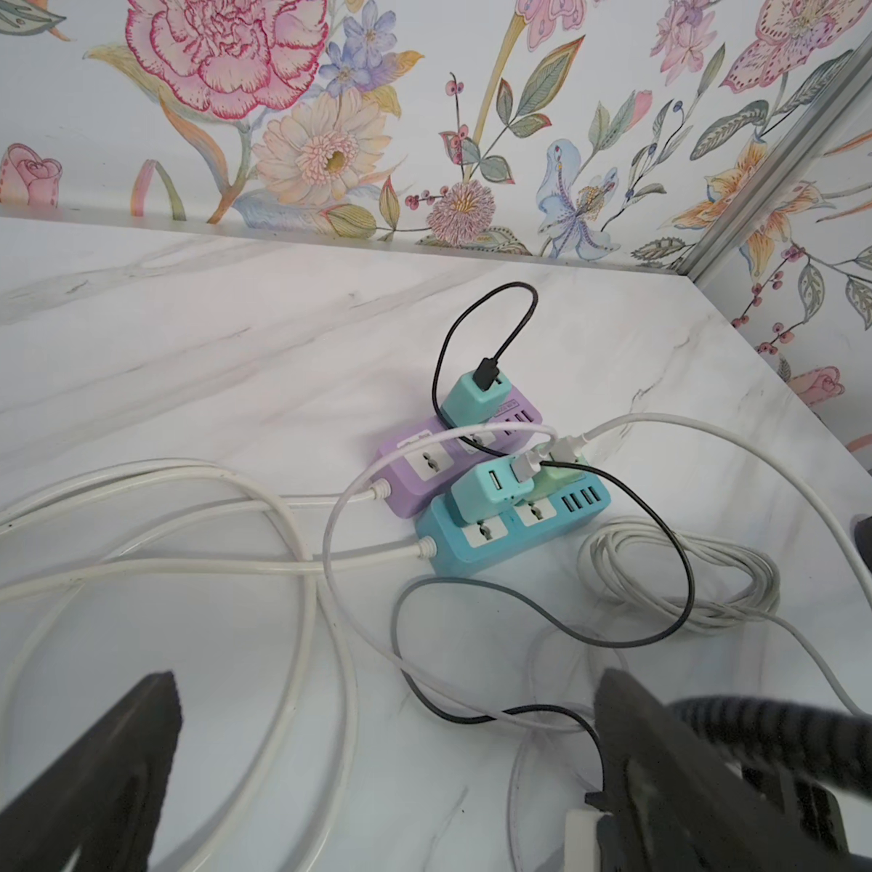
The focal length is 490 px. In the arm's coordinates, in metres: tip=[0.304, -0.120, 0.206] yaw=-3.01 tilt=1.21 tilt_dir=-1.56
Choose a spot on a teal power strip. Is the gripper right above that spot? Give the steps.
Teal power strip: pixel (471, 546)
Where the gripper would land: (268, 808)
Error right in the image: about 0.106 m
Error up in the image: about 0.131 m
Image right, in the arm's axes = (cos(yaw), sin(yaw)) = (cos(-3.01), sin(-3.01)) = (-0.991, -0.131)
Image up, in the arm's axes = (-sin(yaw), cos(yaw)) = (0.131, -0.991)
Move = error right * image right + error up * image up = 0.106 * (-0.991, -0.131) + 0.131 * (0.131, -0.991) = (-0.088, -0.144) m
Goal = tip + move = (0.304, -0.120) + (-0.088, -0.144) = (0.216, -0.264) m
Length of the move = sqrt((-0.088)^2 + (-0.144)^2) = 0.169 m
Lined up (within 0.02 m)? 0.169 >= 0.02, so no
